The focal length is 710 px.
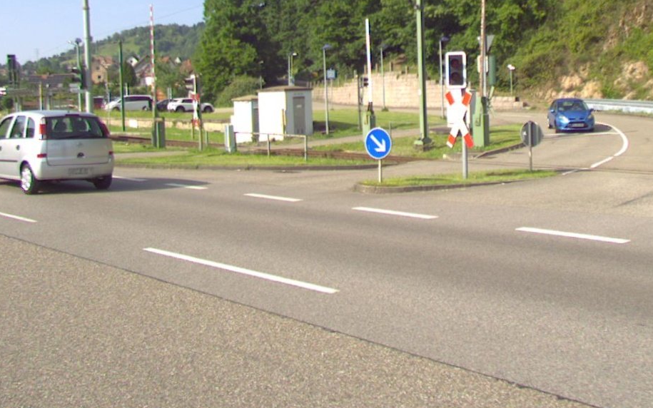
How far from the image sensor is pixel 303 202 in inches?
454

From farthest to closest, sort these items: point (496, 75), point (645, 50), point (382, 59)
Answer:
point (382, 59)
point (496, 75)
point (645, 50)

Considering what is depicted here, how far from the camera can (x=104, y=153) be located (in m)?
13.5

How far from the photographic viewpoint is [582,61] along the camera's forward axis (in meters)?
48.5

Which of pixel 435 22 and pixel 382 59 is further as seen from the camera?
pixel 382 59

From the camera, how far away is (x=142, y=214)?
10.3m

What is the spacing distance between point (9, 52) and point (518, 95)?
42326 mm

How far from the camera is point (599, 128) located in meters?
31.6

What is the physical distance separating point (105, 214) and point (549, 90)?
45077mm

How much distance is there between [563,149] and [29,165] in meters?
17.5

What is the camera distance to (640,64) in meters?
44.0

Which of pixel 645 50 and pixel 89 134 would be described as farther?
pixel 645 50

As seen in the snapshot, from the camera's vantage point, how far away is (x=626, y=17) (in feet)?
154

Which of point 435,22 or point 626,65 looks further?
point 435,22

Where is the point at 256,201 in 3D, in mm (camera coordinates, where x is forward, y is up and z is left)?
(11834, 54, 1133)

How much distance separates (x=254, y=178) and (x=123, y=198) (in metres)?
4.39

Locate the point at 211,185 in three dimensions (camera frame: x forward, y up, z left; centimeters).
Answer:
(1479, 39, 235)

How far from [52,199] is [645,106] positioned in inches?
1322

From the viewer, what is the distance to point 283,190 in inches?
530

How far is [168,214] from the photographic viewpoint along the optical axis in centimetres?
1033

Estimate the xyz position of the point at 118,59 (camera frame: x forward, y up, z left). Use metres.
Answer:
(58.31, 11.59, 17.09)

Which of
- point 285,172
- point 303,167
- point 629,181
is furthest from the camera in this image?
point 303,167

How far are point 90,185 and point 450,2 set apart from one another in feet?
145
